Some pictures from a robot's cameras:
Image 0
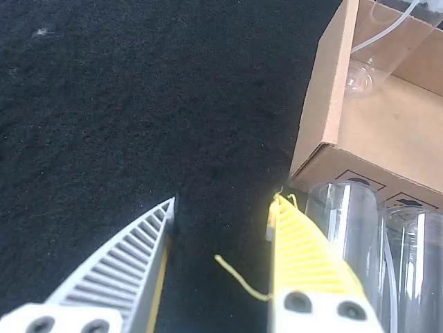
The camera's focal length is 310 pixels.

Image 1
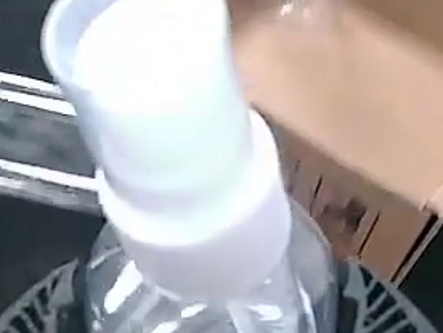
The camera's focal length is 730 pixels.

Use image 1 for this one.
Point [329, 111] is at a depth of 0.317 m.
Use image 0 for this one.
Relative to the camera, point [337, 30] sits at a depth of 0.228 m.
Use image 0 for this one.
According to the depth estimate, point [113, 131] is 0.203 m from the camera.
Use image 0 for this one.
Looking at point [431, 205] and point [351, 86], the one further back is point [351, 86].
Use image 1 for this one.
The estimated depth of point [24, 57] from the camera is 0.308 m.
